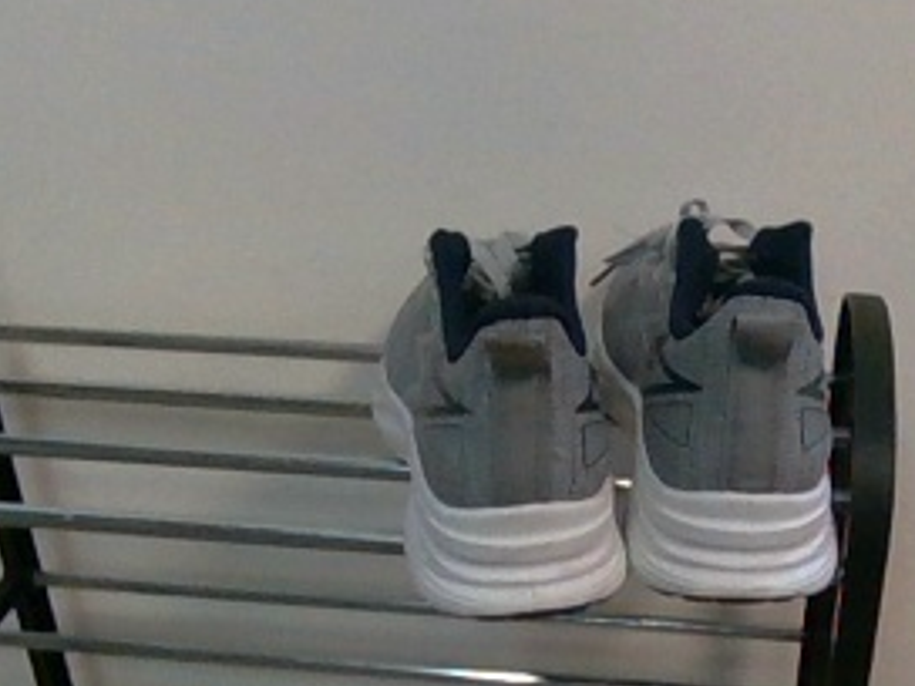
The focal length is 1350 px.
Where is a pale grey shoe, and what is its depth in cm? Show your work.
Position in the image: (711, 358)
Edges: (698, 203), (729, 595)
Size in pixels = √((729 − 698)² + (595 − 203)²) = 393 px
Physical size ≈ 14.3 cm
Distance = focal length × physical size ÷ size in pixels = 1350 × 14.3 ÷ 393 = 49.1 cm
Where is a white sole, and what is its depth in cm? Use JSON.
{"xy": [479, 559], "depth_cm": 49.9}
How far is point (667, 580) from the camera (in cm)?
51.6
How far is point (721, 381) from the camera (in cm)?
47.0
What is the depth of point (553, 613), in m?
0.514
